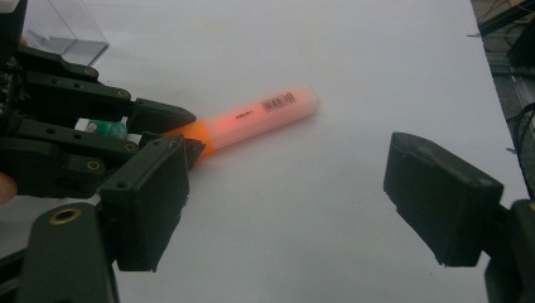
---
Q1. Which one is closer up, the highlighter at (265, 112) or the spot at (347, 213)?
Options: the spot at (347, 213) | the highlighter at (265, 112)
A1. the spot at (347, 213)

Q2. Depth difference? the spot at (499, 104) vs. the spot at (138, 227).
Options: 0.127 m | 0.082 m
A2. 0.127 m

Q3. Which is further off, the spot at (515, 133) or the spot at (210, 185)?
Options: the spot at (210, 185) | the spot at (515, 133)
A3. the spot at (515, 133)

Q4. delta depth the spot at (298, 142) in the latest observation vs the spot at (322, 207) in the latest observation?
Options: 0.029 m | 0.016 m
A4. 0.029 m

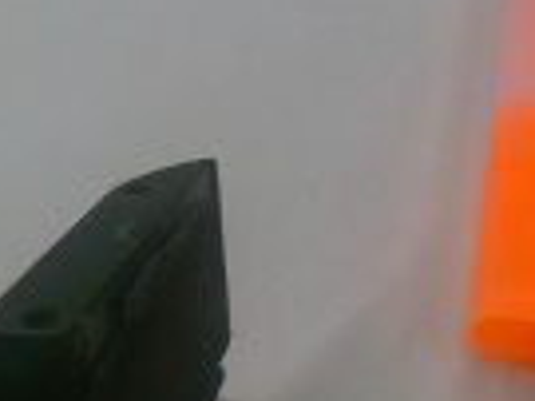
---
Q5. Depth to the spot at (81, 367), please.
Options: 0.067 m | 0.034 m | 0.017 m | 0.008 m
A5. 0.067 m

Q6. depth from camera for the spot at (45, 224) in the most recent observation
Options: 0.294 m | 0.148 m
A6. 0.148 m

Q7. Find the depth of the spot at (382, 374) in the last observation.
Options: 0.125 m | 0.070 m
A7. 0.125 m

